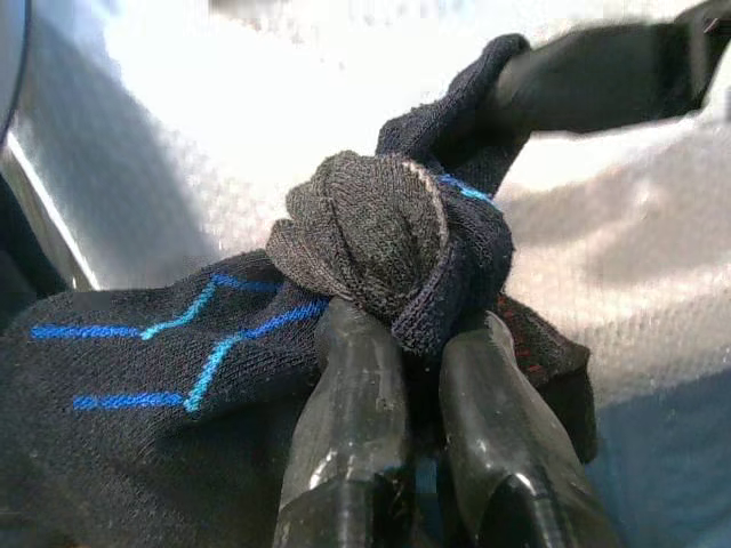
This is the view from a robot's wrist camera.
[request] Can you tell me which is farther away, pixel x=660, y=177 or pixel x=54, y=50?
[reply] Pixel x=660, y=177.
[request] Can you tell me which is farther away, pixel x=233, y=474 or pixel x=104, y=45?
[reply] Pixel x=104, y=45.
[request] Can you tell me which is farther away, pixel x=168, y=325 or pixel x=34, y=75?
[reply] Pixel x=34, y=75.
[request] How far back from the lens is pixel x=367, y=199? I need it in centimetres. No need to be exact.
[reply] Around 8 centimeters.
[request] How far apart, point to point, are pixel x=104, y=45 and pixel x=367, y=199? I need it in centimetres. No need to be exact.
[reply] Around 19 centimeters.
